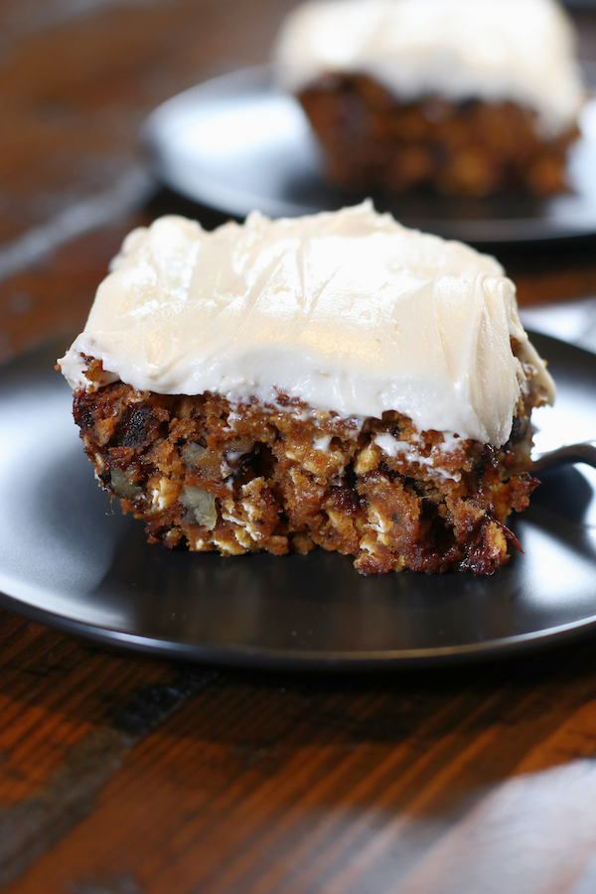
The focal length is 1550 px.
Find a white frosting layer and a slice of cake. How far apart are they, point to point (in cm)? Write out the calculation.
White frosting layer: pixel (314, 321), depth ~ 26.1 cm
Slice of cake: pixel (313, 392), depth ~ 25.6 cm
Gap in the image plane ~ 1.2 cm
Depth gap = 26.1 - 25.6 = 0.5 cm
Distance = sqrt(gap in the image plane**2 + depth gap**2) = sqrt(1.2**2 + 0.5**2) = 1.3 cm
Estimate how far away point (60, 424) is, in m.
0.299
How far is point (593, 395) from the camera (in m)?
0.300
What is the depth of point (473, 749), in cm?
23.3
